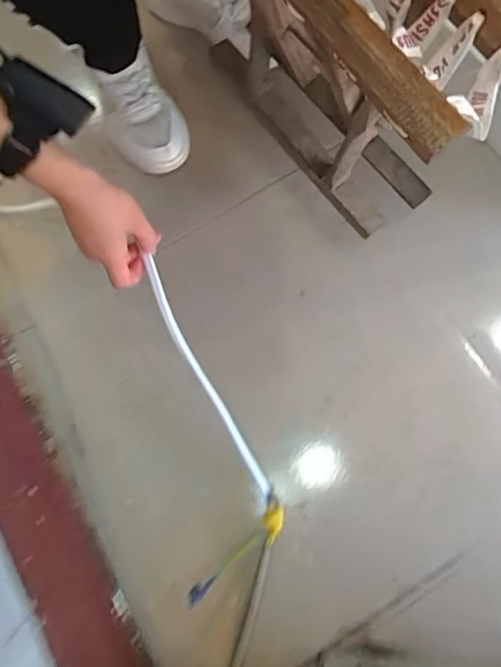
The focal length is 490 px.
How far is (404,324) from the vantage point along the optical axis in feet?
1.972

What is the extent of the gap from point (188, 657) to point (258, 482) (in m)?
0.182

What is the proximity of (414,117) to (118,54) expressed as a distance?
0.470 metres

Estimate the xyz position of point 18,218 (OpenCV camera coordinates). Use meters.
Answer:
(-0.315, -0.158, 0.658)

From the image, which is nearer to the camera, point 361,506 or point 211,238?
point 361,506

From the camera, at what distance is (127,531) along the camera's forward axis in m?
0.578

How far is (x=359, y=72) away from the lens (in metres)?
0.242

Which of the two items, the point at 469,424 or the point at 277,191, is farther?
the point at 277,191

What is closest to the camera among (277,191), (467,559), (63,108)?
(63,108)

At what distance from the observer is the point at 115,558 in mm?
572

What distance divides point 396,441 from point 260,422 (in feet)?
0.518

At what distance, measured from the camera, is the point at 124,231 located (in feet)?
1.539

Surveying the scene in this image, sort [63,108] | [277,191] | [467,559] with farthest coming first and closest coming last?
[277,191], [467,559], [63,108]

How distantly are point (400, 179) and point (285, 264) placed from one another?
0.182m

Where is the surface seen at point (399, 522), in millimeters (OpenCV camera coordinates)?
(164, 204, 560)

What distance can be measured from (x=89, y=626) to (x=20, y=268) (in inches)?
16.54

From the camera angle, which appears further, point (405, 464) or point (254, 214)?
point (254, 214)

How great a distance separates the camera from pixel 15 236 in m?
0.656

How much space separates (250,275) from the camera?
2.119 ft

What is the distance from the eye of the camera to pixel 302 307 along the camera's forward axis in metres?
0.628

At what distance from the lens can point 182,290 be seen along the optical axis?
638 mm

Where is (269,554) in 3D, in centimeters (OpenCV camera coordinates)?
(2.2, 23.5, 55.8)

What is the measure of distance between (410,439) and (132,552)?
0.334 m
